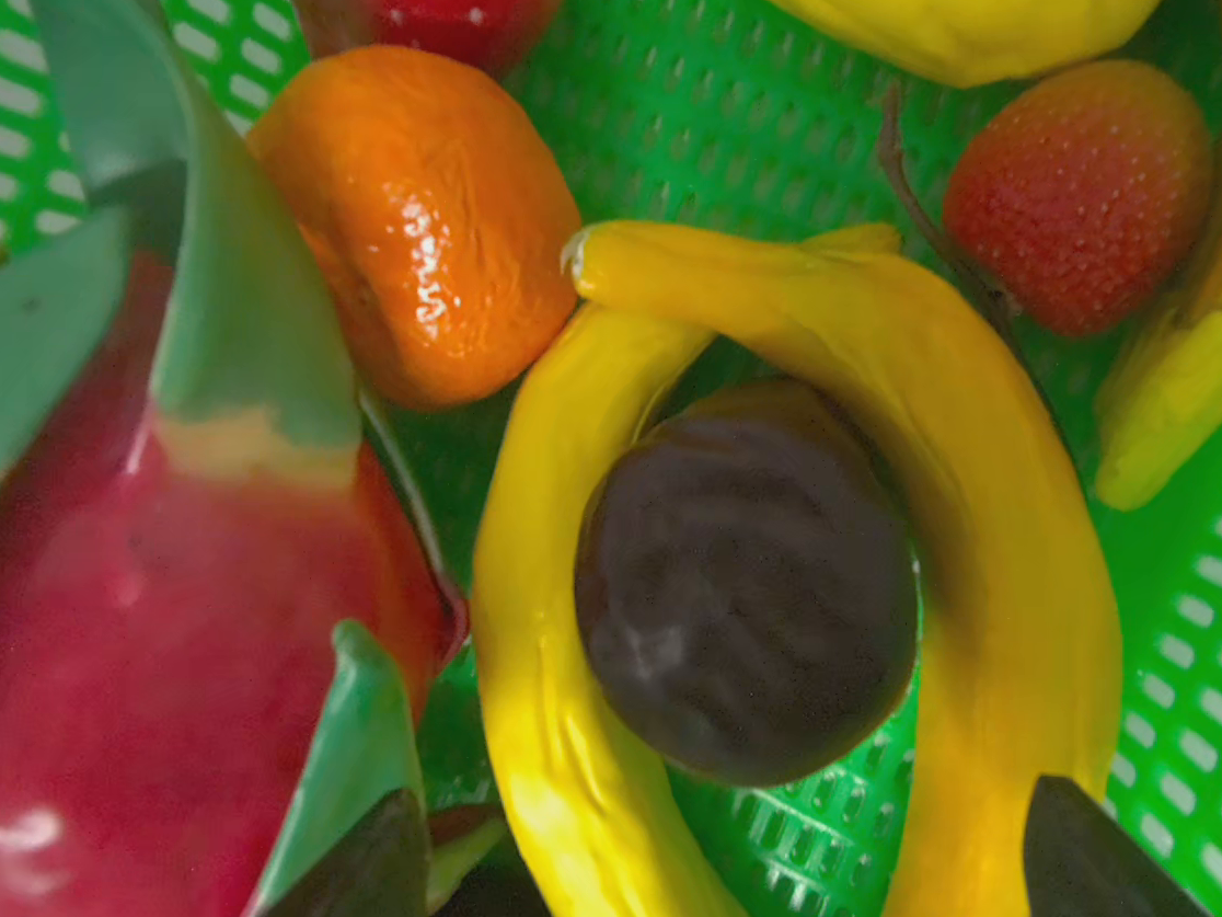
Query: In the wrist camera image, does the pink dragon fruit @ (90,643) need to be moved right or left to be at the dark brown round fruit @ (748,585)?
A: right B: left
Result: A: right
Query: With the dark brown round fruit @ (748,585) as the fixed target, is the orange @ (417,221) moved down or up in the image?
A: up B: down
Result: B: down
Query: Which way, left or right, should the dark brown round fruit @ (748,585) be dragged across the image to reach the orange @ (417,221)?
A: left B: right
Result: A: left
Query: In the camera image, is the orange @ (417,221) up or down from the pink dragon fruit @ (90,643)?
A: down B: up
Result: B: up
Query: Fingers open to 10 centimeters. Is the dark brown round fruit @ (748,585) too wide for them?
A: Yes B: No
Result: B: No
